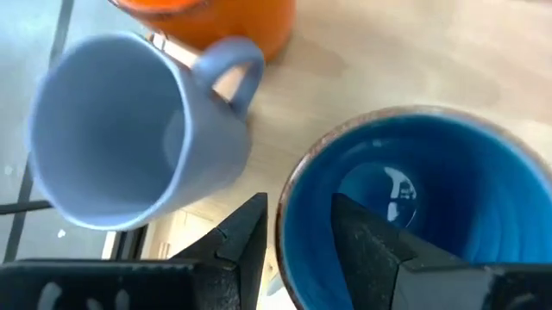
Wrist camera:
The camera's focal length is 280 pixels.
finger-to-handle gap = 0.075m
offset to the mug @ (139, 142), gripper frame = left by 0.103m; up by 0.001m; forward by 0.082m
